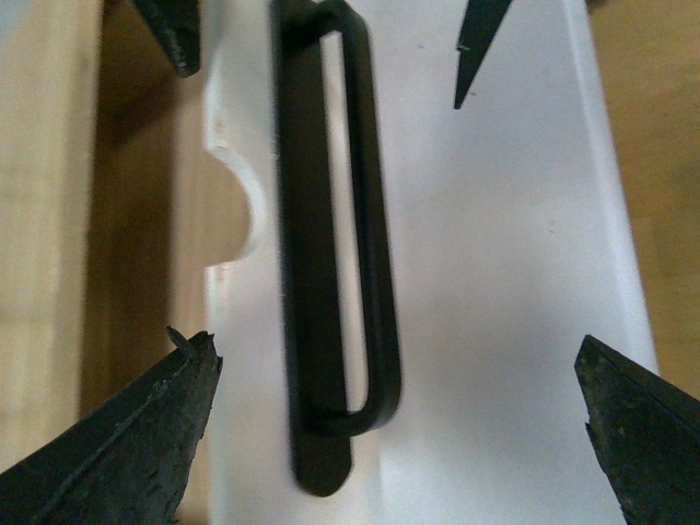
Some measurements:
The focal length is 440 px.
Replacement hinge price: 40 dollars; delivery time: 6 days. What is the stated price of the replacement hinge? 40 dollars
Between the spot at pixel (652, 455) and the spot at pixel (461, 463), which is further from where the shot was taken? the spot at pixel (461, 463)
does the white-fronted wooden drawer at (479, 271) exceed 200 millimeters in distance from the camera yes
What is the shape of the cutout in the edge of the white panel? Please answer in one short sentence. The cutout is a rounded, roughly semicircular notch.
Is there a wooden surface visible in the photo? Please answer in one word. Yes
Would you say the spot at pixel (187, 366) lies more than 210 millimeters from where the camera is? no
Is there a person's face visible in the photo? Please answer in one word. No
